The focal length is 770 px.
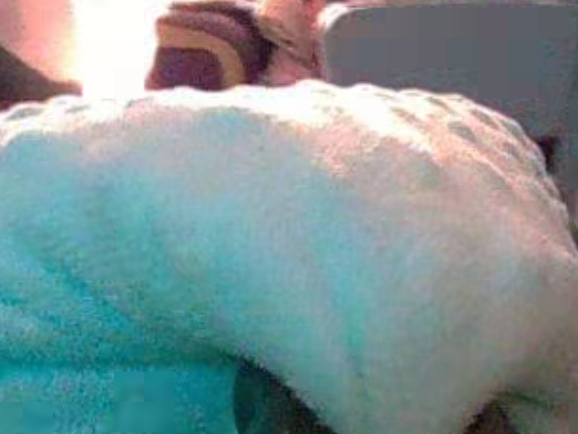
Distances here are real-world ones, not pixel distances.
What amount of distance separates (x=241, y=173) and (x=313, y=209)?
0.01m

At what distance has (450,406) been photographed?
0.223 ft

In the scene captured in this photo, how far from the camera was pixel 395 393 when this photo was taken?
0.220 ft

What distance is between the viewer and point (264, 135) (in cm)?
9.3

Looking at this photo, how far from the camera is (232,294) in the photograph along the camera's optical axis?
3.24 inches

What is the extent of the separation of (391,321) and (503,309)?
13mm

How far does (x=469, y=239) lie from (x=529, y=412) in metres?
0.02

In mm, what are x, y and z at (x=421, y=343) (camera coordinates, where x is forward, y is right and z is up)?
(69, 12, -12)

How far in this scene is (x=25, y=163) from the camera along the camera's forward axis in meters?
0.10

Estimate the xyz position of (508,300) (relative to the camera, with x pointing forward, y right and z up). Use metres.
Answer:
(0.076, 0.022, -0.008)

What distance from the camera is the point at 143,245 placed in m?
0.09

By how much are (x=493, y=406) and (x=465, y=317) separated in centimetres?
1.1

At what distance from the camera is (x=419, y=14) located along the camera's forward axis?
3.391 ft

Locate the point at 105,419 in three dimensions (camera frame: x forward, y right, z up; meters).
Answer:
(0.094, -0.023, -0.025)

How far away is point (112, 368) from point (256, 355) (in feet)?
0.08

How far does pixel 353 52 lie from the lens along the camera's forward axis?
3.371 feet

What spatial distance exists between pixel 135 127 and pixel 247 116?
0.62 inches

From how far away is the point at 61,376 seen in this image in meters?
0.10
